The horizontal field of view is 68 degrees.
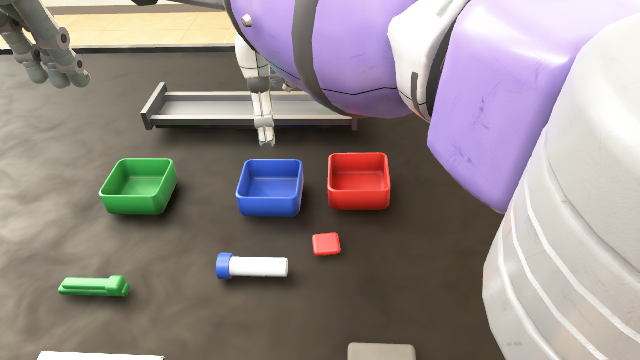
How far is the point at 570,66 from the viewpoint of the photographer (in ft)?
0.41

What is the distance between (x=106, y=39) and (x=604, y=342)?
3.52 meters

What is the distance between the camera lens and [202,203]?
600 millimetres

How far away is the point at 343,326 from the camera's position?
1.501 ft

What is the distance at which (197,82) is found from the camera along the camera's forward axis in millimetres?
844

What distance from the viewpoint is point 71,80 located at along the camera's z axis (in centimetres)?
35.6

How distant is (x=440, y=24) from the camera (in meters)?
0.16

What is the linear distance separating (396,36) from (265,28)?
0.06 metres

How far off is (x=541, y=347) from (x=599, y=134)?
0.195 ft

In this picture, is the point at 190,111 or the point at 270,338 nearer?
the point at 270,338

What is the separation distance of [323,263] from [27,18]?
34.9 cm

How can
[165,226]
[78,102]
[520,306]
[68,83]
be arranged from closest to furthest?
[520,306] → [68,83] → [165,226] → [78,102]

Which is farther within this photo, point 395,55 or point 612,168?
point 395,55

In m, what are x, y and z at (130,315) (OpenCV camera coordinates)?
(-0.192, 0.138, 0.478)

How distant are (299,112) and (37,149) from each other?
0.40 metres

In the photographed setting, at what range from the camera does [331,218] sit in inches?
22.43

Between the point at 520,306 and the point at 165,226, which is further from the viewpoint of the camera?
the point at 165,226

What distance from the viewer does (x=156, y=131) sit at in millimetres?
730

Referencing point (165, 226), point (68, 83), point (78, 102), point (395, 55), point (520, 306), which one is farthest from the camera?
point (78, 102)

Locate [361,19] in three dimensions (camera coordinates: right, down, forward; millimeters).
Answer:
(15, -60, 174)

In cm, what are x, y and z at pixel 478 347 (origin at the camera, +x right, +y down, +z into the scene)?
(14.6, 15.5, 43.5)

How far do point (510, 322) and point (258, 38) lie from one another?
0.16 m

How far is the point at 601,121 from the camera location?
9.0cm
